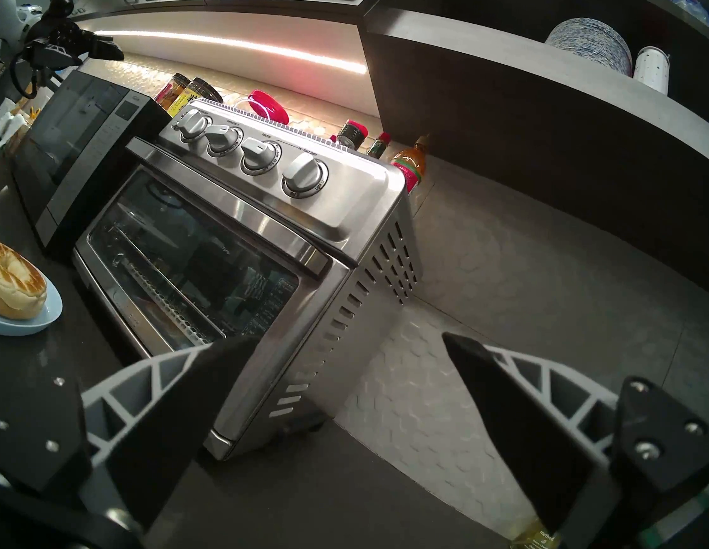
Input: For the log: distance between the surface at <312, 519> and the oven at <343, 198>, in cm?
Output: Looks like 33.2 centimeters.
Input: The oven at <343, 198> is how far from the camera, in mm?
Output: It's about 290 millimeters away.
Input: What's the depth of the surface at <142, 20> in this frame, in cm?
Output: 85.2 centimeters from the camera.
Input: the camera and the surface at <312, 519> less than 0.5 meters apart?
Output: yes
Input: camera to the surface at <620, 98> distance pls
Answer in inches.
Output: I'd say 13.2 inches.
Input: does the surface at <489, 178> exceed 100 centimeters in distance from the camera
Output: no
